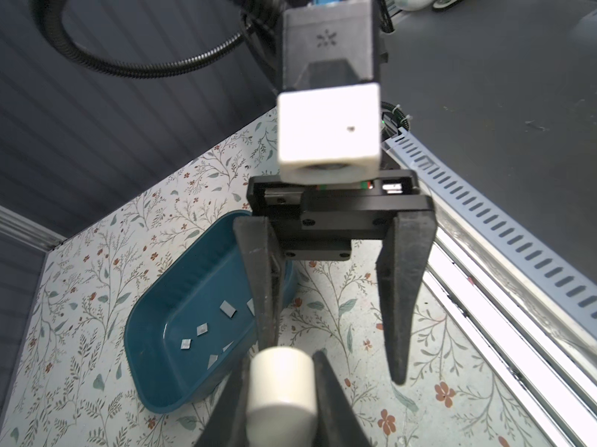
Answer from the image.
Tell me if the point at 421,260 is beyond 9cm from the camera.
yes
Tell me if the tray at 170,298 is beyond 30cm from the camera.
yes
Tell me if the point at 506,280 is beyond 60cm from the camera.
no
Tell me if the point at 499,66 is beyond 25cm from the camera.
yes
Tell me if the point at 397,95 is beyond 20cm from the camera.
yes
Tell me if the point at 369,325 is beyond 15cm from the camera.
yes
